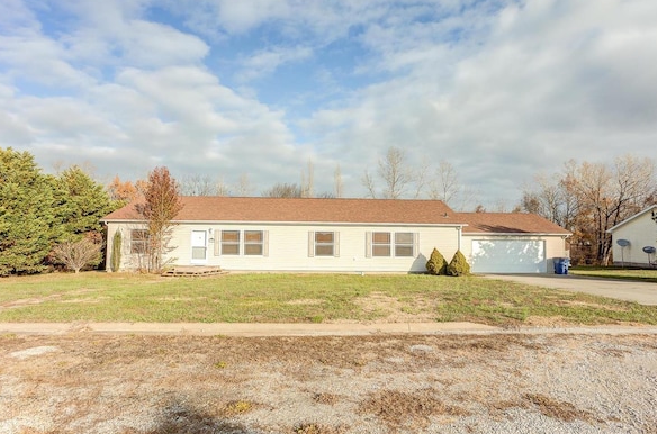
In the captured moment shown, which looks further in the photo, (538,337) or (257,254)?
(257,254)

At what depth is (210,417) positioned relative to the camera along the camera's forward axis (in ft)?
11.7

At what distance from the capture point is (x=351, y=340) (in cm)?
657

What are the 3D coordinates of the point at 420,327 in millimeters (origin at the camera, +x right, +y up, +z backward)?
(1736, -2103, -7383)

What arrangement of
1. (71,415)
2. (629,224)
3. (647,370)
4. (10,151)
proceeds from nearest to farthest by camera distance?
(71,415) < (647,370) < (10,151) < (629,224)

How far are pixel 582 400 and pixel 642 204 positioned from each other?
137 ft

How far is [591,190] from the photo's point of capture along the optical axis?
36827 mm

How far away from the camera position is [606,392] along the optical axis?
4.21 metres

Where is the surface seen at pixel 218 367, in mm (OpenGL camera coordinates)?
(-1416, -1942, -5049)

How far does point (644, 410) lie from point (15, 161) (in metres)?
22.2

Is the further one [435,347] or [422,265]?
[422,265]

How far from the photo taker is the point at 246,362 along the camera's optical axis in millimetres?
5249

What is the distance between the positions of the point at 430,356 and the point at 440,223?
49.1 ft

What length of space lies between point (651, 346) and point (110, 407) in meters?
7.59

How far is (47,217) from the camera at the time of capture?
18033 mm

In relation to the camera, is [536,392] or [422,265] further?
[422,265]

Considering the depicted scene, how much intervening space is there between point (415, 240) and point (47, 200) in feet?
57.5

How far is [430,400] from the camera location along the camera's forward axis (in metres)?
3.98

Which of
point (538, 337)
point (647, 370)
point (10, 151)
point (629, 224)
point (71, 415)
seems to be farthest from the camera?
point (629, 224)

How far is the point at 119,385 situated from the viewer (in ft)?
14.5

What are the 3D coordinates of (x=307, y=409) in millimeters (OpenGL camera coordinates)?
(-201, -1865, -3762)

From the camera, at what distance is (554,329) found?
7206 mm

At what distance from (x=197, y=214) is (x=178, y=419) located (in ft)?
57.0
